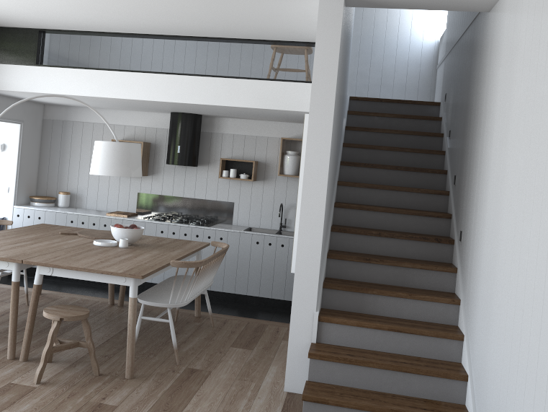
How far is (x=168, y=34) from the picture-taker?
6.42 m

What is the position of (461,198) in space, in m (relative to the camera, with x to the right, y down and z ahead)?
(1.50, -0.07, 5.24)

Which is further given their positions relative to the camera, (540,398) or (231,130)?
(231,130)

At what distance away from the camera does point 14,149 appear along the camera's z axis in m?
8.19

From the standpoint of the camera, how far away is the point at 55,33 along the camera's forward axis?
670 centimetres

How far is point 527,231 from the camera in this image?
3.15 metres

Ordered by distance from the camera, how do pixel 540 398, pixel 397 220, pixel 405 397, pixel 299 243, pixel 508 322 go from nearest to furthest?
pixel 540 398 < pixel 508 322 < pixel 405 397 < pixel 299 243 < pixel 397 220

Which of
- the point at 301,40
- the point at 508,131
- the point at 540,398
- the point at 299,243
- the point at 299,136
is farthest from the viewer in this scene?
the point at 299,136

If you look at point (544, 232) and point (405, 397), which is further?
point (405, 397)

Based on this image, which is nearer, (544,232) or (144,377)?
(544,232)

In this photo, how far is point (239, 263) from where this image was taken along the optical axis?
7.85m

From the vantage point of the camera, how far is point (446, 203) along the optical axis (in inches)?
229

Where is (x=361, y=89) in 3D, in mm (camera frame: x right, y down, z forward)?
(1111, -1484, 8087)

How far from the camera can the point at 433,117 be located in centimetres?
684

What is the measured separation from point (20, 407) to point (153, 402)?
82cm

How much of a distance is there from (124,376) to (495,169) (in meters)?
2.90

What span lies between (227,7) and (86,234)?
8.55 feet

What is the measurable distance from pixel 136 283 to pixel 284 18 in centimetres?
250

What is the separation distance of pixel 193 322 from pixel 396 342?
7.79ft

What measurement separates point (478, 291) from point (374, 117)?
3103mm

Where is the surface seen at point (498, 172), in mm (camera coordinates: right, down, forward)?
(1343, -207, 3903)

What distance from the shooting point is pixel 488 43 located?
457 centimetres

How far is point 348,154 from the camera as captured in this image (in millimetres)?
6453
